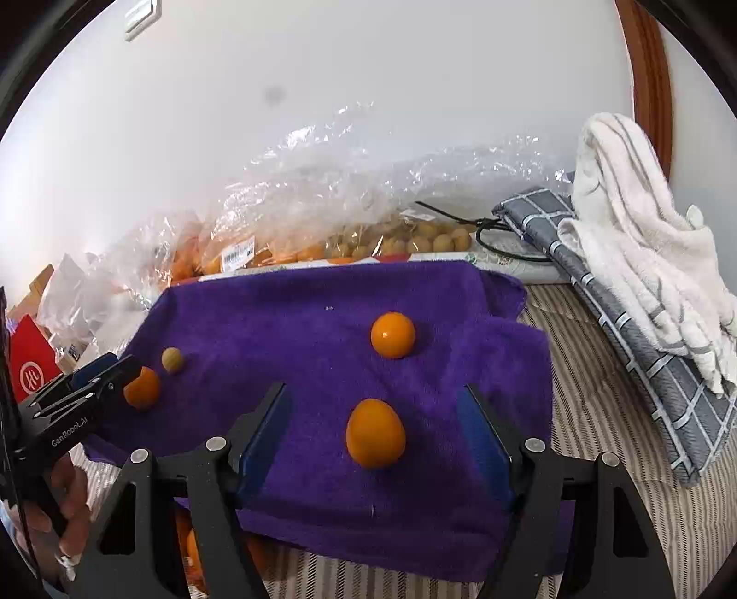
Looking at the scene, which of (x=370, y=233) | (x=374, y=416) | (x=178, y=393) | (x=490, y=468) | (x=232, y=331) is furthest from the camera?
(x=370, y=233)

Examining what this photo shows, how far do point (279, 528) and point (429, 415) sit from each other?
4.15 inches

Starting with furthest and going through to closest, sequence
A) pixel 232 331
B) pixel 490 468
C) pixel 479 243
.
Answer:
pixel 479 243
pixel 232 331
pixel 490 468

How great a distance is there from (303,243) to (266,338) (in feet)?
0.401

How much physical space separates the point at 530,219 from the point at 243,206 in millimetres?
325

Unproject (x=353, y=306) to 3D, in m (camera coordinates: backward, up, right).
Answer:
(-0.244, 0.006, -0.018)

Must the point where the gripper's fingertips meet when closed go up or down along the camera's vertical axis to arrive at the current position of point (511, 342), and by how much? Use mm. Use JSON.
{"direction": "up", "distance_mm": 20}

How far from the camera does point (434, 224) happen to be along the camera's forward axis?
294mm

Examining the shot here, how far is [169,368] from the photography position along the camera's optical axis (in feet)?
0.674

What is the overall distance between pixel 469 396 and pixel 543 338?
0.074 m

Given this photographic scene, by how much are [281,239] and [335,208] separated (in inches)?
2.85

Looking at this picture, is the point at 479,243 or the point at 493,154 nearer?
the point at 493,154

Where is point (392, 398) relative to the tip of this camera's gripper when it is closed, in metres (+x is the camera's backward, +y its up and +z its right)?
(-0.044, -0.017, 0.010)

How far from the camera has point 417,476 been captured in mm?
134

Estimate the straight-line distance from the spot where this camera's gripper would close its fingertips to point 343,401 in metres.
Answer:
0.057

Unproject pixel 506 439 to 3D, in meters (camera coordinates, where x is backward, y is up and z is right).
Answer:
(-0.074, -0.039, 0.041)

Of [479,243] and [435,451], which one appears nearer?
[435,451]

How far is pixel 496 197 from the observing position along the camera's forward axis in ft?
0.877

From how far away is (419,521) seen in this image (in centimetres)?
11.4

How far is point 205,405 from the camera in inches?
7.35

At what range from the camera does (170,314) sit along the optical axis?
0.258 meters

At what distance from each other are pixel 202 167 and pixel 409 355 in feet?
1.310

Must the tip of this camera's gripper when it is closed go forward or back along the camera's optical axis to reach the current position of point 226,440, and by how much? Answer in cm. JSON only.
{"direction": "back", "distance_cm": 5.8}

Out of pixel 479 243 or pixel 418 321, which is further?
pixel 479 243

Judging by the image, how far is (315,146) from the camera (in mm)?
277

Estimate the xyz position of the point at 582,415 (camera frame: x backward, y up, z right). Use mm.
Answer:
(-142, -68, 138)

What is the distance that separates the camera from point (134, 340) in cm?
21.5
